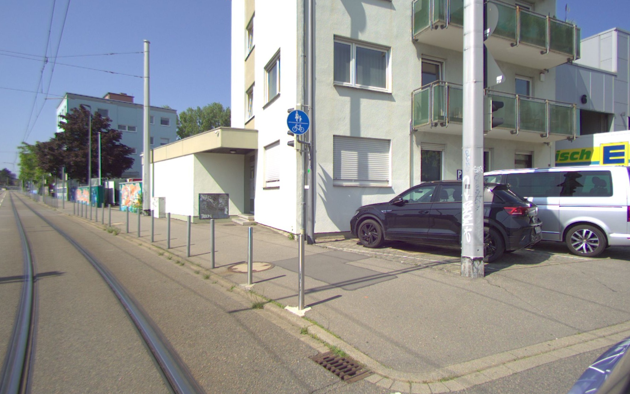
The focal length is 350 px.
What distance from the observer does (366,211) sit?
8516 mm

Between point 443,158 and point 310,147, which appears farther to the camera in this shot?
point 443,158

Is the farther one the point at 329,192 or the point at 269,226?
the point at 269,226

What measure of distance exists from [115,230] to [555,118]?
1568 centimetres

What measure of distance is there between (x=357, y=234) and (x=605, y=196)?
17.3 ft

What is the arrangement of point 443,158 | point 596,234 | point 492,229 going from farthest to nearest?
point 443,158 > point 596,234 > point 492,229

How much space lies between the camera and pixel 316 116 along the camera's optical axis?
9653mm

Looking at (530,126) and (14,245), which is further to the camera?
(530,126)

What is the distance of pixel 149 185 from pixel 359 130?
14.1 metres

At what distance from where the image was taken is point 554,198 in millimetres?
7955

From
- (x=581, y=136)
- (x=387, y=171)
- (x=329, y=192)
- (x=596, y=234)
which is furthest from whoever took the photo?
(x=581, y=136)

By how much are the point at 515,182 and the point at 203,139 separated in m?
11.0

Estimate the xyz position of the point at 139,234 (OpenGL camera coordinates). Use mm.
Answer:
(-5929, -1233, -11952)

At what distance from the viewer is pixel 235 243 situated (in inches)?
373

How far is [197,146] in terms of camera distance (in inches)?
564

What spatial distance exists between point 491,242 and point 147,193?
1740cm

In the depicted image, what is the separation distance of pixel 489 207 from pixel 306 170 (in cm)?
469

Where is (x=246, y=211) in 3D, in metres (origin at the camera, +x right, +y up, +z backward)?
(-3.08, -0.63, -15.72)

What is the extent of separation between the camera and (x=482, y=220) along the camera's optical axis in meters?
6.74

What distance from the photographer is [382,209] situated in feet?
26.8

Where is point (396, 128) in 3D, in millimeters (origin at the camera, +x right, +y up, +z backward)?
(2496, 2018, -10759)

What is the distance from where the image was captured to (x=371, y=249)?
8.14m

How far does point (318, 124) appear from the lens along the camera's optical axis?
970cm
